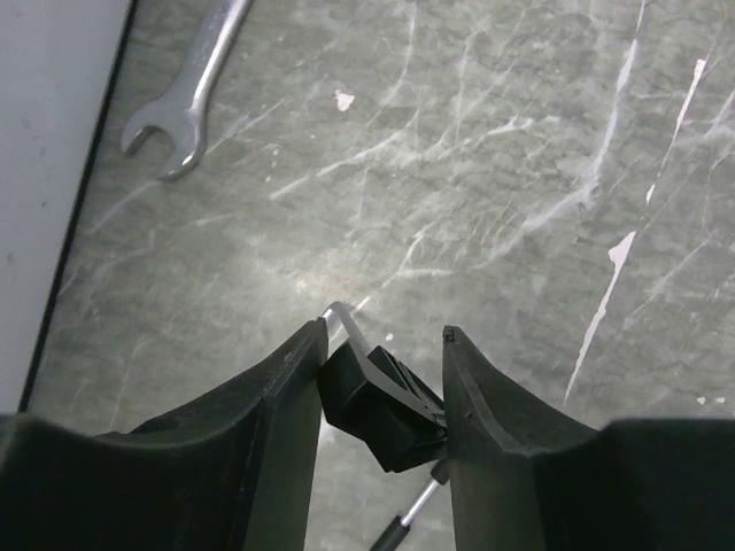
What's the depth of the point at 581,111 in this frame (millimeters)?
Estimated at 275 millimeters.

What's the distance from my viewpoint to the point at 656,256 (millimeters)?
266 millimeters, roughly.

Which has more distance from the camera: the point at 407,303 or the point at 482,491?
The point at 407,303, it's more distant.

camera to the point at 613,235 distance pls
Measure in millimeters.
The camera is 269 millimeters from the point at 613,235.

